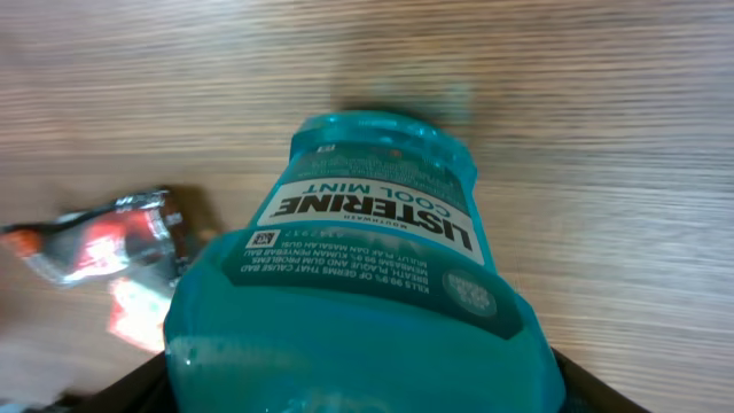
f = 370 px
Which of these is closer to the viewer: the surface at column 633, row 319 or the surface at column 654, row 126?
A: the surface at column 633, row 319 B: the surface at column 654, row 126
B: the surface at column 654, row 126
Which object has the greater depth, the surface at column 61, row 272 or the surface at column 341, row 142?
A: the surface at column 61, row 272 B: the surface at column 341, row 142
A: the surface at column 61, row 272
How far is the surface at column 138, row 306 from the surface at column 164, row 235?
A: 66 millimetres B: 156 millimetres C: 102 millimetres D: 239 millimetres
A: 66 millimetres
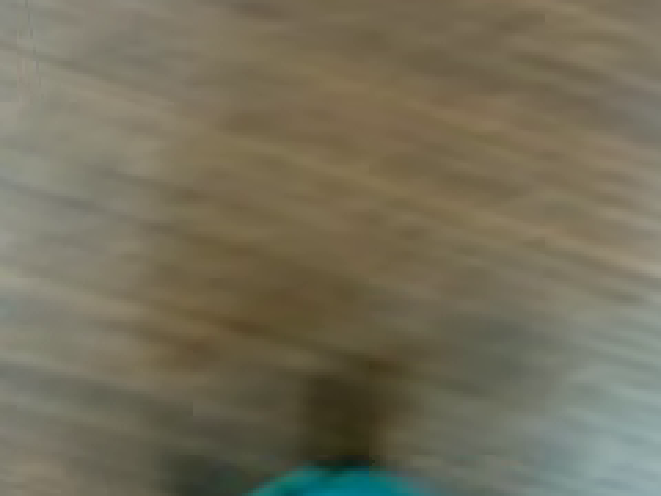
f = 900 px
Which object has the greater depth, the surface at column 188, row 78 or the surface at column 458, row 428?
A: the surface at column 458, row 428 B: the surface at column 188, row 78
A: the surface at column 458, row 428
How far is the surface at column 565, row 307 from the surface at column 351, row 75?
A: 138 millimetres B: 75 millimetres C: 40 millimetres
C: 40 millimetres
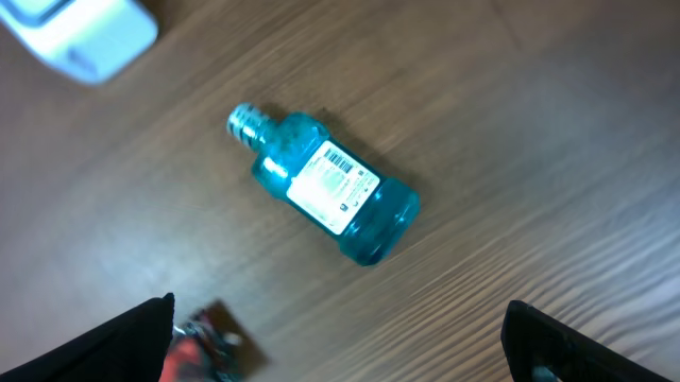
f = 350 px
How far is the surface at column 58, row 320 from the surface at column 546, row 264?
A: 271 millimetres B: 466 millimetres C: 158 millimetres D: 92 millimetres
B: 466 millimetres
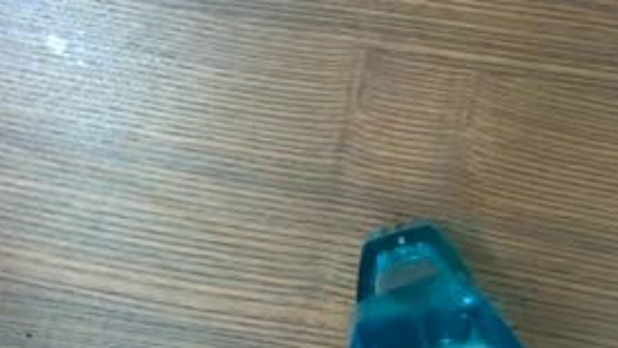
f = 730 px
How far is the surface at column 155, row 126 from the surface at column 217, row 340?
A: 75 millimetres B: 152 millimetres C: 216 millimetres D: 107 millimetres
A: 75 millimetres
